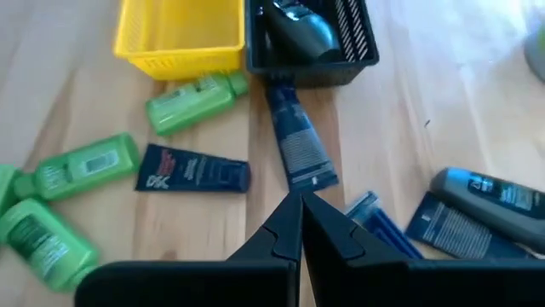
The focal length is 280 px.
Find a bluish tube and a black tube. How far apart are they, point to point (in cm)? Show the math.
Bluish tube: pixel (299, 149), depth ≈ 24.4 cm
Black tube: pixel (194, 170), depth ≈ 23.4 cm
Offset across the image ≈ 9.2 cm
Depth offset = 24.4 - 23.4 = 1.0 cm
Total distance = sqrt(offset across the image^2 + depth offset^2) = sqrt(9.2^2 + 1.0^2) = 9.3 cm
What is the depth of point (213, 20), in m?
0.314
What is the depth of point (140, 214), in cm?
24.2
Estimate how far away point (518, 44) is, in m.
0.299
